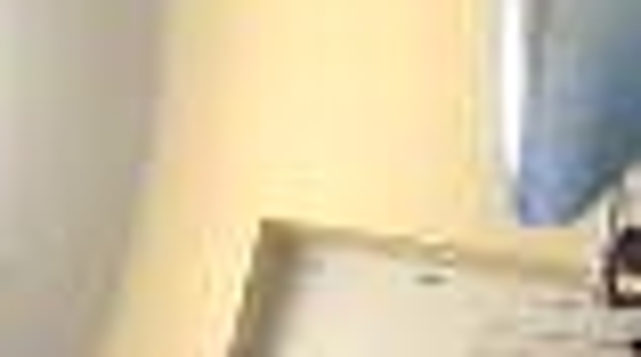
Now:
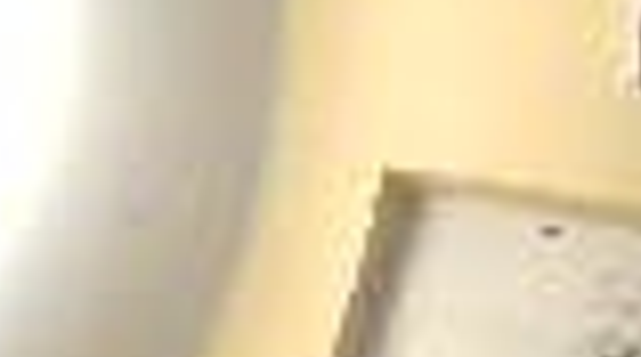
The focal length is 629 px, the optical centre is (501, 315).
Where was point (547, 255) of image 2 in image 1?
[424, 304]
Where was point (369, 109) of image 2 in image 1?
[244, 164]
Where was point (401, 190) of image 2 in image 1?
[278, 243]
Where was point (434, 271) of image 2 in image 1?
[311, 325]
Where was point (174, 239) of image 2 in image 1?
[45, 291]
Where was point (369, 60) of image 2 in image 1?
[246, 110]
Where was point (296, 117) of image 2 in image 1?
[171, 166]
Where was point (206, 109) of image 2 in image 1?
[80, 156]
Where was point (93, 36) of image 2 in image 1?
out of view
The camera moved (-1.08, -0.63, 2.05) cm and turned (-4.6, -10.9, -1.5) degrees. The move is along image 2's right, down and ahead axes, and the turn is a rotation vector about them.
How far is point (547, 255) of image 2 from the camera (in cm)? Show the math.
Match in image 1: (424, 304)
Lens distortion: small
With the camera's turn undone = (424, 304) rotated by (4.6, 10.9, 1.5) degrees = (545, 253)
Parallax in x = 545 - 547 = -2 px, too small to triangulate
Depth by eye ≈ 370.5 cm
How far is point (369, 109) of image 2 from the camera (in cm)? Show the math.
Match in image 1: (244, 164)
Lens distortion: too large to triangulate
Depth by eye ≈ 380.0 cm
